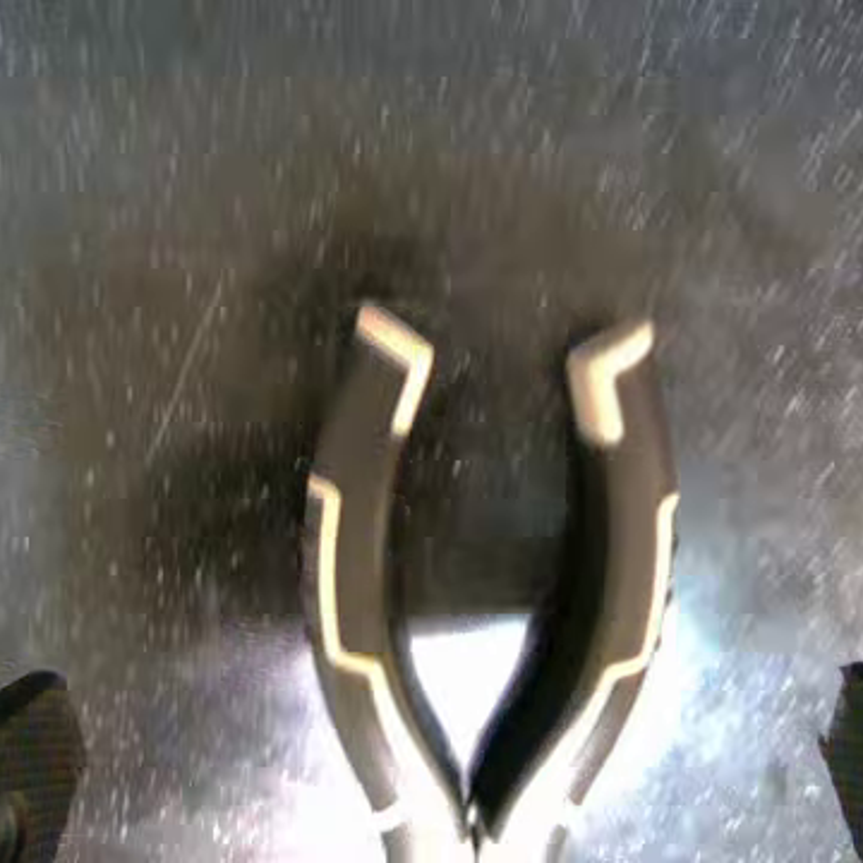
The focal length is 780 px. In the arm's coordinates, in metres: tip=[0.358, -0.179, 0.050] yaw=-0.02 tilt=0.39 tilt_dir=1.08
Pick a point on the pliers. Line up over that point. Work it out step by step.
Pliers: pixel (360, 540)
Where the gripper would land: (410, 617)
Offset right in the image ≈ -0.009 m
Offset up in the image ≈ 0.019 m
Image right, in the arm's axes = (cos(yaw), sin(yaw)) = (cos(-0.02), sin(-0.02)) = (1.000, -0.020)
Image up, in the arm's axes = (-sin(yaw), cos(yaw)) = (0.020, 1.000)
Move = offset right * image right + offset up * image up = -0.009 * (1.000, -0.020) + 0.019 * (0.020, 1.000) = (-0.009, 0.019) m
Goal = tip + move = (0.358, -0.179) + (-0.009, 0.019) = (0.349, -0.160) m
Distance to move = sqrt((-0.009)^2 + 0.019^2) = 0.021 m
Lined up already (within 0.02 m)? 0.021 >= 0.02, so no
